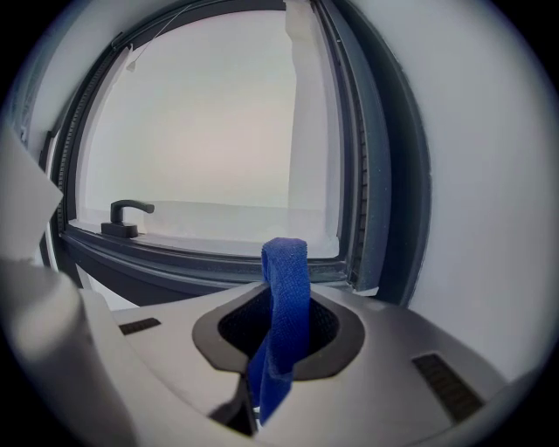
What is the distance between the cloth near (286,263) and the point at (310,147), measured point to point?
16.4cm.

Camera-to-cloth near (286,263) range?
8.4cm.

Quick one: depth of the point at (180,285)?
11.4cm.

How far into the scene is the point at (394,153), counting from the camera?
10.0cm.

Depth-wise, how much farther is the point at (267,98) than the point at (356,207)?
4.1cm.

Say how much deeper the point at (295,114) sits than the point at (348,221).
3.0cm.

